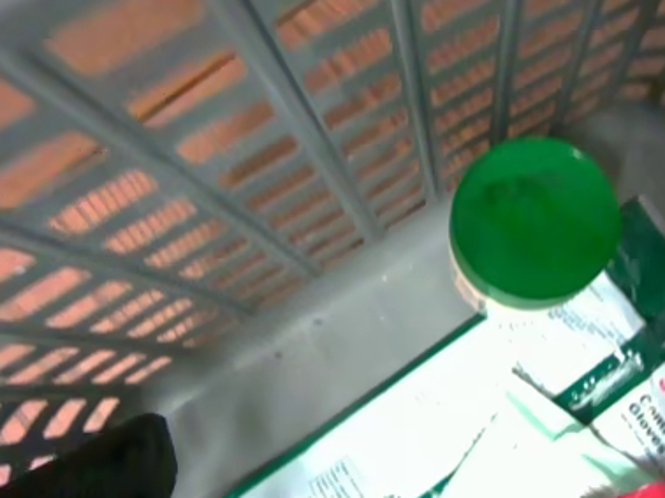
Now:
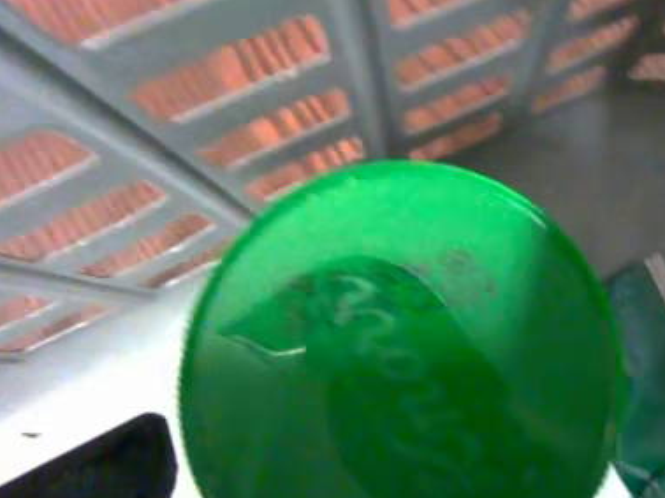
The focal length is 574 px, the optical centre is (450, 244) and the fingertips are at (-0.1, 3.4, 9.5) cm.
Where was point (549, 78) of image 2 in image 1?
[581, 78]
